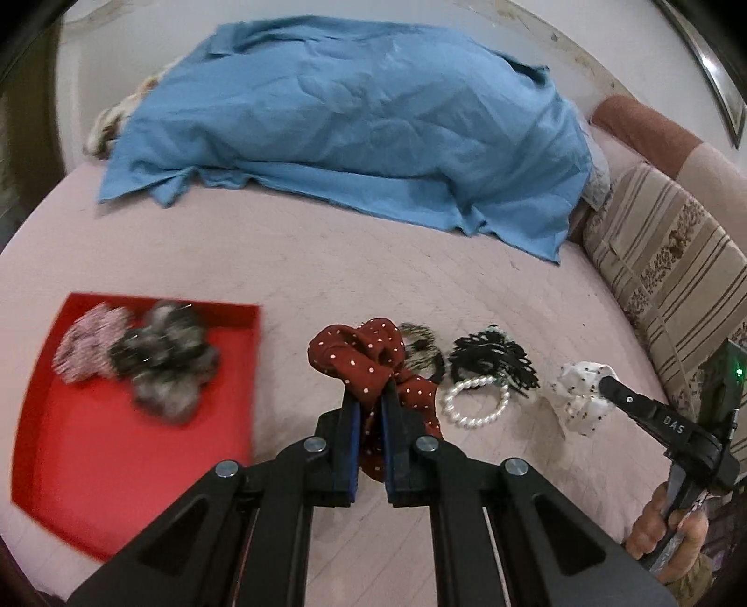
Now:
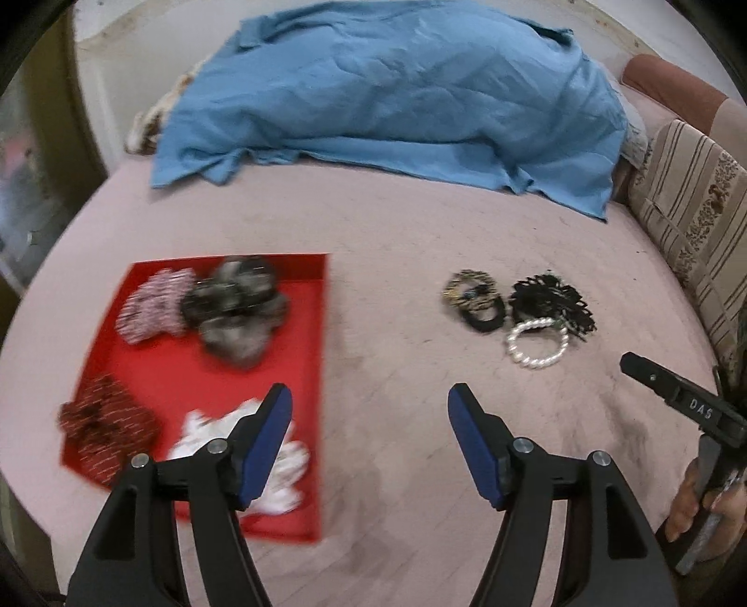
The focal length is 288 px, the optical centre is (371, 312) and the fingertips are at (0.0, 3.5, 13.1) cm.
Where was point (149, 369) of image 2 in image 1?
[84, 412]
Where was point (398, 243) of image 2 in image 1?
[336, 290]
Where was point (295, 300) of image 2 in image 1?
[226, 354]
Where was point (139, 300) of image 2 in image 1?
[74, 339]
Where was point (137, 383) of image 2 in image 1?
[73, 426]
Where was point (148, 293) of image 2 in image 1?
[83, 332]
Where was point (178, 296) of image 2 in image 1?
[111, 340]
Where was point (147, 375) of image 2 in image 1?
[82, 418]
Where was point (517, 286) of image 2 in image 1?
[459, 342]
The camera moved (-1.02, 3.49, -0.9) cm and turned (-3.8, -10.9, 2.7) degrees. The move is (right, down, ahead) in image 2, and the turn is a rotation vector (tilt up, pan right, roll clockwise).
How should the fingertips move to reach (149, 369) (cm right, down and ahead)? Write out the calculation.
Same point in image 1: (84, 412)
Lens distortion: too large to triangulate
Depth by eye ≈ 20.2 cm
Right of the camera ≈ -20.3 cm
Down from the camera ≈ 5.1 cm
Offset = (right, down, depth) − fingertips = (-20.3, 5.1, 20.2) − (0.0, 3.5, 13.1) = (-20.3, 1.6, 7.1) cm
Between the fingers? no
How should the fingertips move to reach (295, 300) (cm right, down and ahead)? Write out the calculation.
Same point in image 1: (226, 354)
Lens distortion: too large to triangulate
Depth by eye ≈ 26.3 cm
Right of the camera = (x − centre x) × depth / focal length = (295 − 371) × 26.3 / 288 = -6.9 cm
Down from the camera = (y − centre y) × depth / focal length = (300 − 312) × 26.3 / 288 = -1.1 cm
Offset = (right, down, depth) − fingertips = (-6.9, -1.1, 26.3) − (0.0, 3.5, 13.1) = (-6.9, -4.6, 13.2) cm
Between the fingers? no
